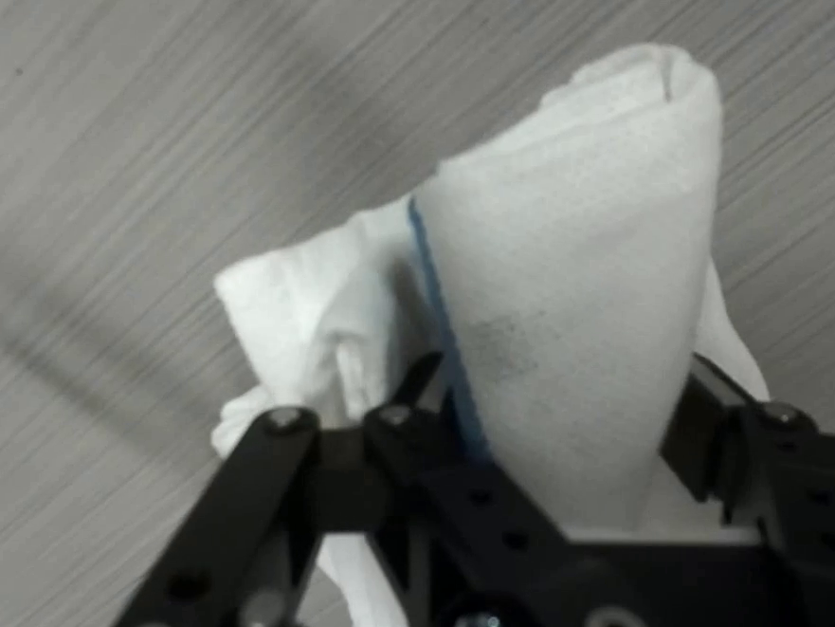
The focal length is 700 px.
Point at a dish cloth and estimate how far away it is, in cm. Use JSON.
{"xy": [532, 268], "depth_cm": 12.9}
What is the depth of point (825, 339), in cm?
17.1
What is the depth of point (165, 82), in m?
0.144
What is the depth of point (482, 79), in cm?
14.4
